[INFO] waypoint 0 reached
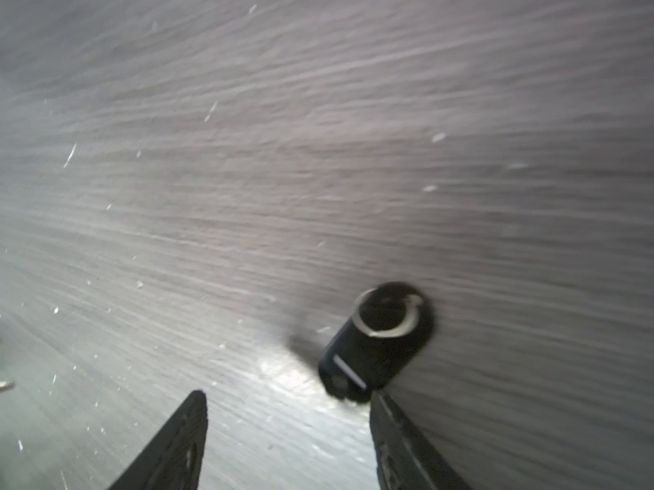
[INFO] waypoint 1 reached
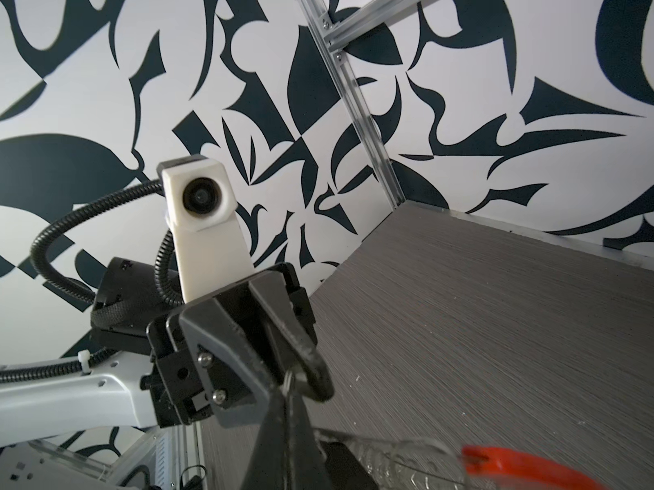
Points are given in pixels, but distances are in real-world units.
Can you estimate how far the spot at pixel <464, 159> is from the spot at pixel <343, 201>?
Roughly 289 mm.
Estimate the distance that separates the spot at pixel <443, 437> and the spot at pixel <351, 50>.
Roughly 661 mm.
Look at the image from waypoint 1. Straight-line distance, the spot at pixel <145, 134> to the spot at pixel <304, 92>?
Roughly 343 mm.
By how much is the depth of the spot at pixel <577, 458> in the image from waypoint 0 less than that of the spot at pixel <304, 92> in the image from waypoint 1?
532 mm.
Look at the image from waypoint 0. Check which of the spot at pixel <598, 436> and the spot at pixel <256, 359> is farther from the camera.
The spot at pixel <256, 359>.
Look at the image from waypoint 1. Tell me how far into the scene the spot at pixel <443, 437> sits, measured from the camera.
Roughly 385 mm.
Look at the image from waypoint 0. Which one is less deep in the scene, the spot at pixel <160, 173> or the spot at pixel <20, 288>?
The spot at pixel <160, 173>.
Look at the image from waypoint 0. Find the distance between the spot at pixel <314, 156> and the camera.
Roughly 104 mm.
